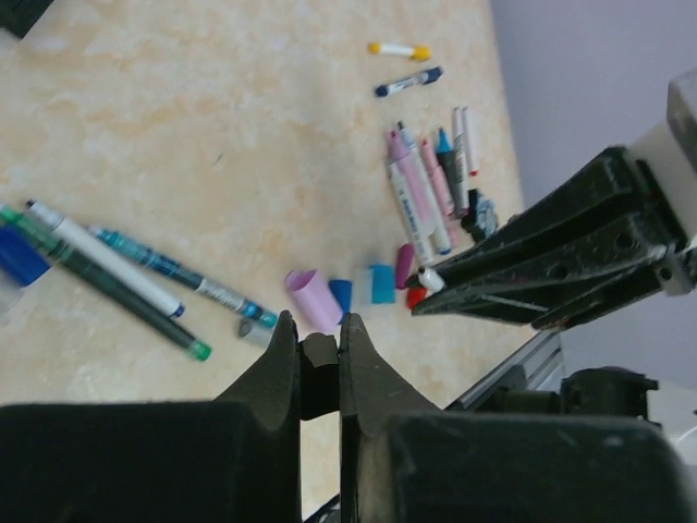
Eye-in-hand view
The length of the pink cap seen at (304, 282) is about 0.047 m.
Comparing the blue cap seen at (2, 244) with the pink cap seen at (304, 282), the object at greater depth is the pink cap.
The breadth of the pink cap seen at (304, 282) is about 0.023 m.
